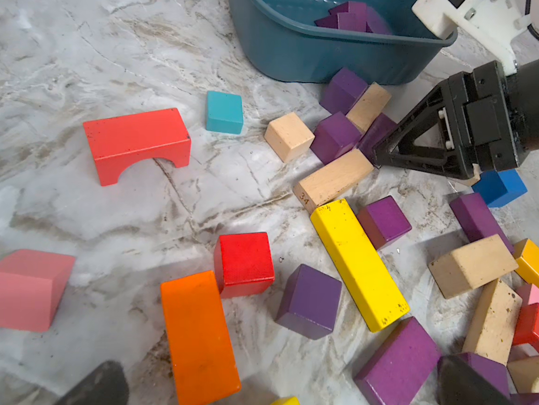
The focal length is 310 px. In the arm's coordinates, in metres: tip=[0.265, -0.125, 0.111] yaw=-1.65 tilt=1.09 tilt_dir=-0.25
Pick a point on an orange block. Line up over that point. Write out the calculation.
Orange block: at (200, 343)
Going straight down, the gripper lands at: (240, 388)
Offset right in the image ≈ -0.020 m
Offset up in the image ≈ 0.017 m
Image right, in the arm's axes = (cos(yaw), sin(yaw)) = (cos(-1.65), sin(-1.65)) = (-0.079, -0.997)
Image up, in the arm's axes = (-sin(yaw), cos(yaw)) = (0.997, -0.079)
Move = offset right × image right + offset up × image up = -0.020 × (-0.079, -0.997) + 0.017 × (0.997, -0.079) = (0.019, 0.019) m
Target = tip + move = (0.265, -0.125) + (0.019, 0.019) = (0.284, -0.106) m
Length of the move = √(0.019² + 0.019²) = 0.027 m
Lined up before moving (within 0.02 m)? 0.027 ≥ 0.02, so no
